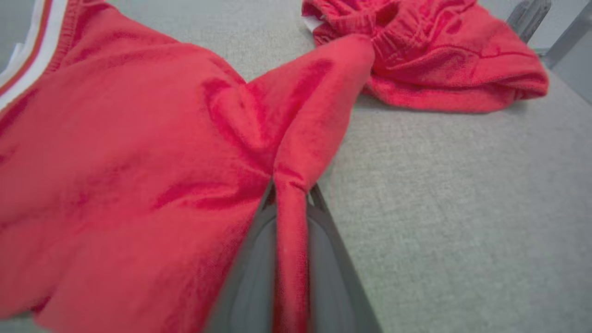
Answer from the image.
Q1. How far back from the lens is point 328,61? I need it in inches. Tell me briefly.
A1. The depth of point 328,61 is 3.9 in.

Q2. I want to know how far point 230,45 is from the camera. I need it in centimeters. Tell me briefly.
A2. The camera sees point 230,45 at a depth of 18.7 cm.

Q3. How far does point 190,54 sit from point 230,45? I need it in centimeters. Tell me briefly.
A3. The vector from point 230,45 to point 190,54 has a length of 6.2 cm.

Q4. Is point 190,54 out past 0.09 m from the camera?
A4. Yep

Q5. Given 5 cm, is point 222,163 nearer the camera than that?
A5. Nope

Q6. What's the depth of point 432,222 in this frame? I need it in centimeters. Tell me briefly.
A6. The distance from the camera to point 432,222 is 10.9 cm.

